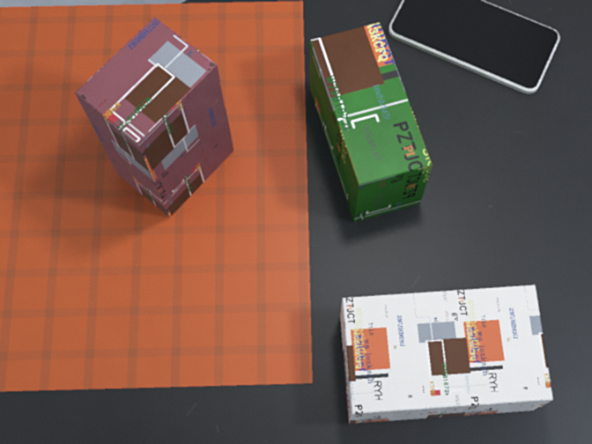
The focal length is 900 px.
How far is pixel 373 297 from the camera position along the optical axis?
0.725 meters

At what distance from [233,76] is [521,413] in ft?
1.329

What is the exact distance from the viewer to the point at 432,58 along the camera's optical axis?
0.867 m

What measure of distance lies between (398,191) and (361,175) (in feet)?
0.176

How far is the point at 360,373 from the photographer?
704mm

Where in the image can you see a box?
[444,354]

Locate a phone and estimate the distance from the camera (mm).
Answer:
(478, 39), 864 mm

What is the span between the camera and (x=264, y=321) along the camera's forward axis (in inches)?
30.79

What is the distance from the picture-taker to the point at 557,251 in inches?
31.47

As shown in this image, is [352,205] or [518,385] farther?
[352,205]

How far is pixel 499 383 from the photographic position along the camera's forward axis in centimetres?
70.0

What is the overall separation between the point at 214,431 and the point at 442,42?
16.47 inches

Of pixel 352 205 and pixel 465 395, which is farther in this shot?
pixel 352 205

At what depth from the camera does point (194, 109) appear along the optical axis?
706 millimetres

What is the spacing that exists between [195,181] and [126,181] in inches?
2.67

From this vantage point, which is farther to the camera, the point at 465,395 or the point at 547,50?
the point at 547,50

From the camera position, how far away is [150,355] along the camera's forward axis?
774 millimetres

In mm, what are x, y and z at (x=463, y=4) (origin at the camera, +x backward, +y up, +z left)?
(-877, 212, -164)

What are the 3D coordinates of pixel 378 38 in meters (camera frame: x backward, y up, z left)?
(-0.772, 0.157, -0.070)
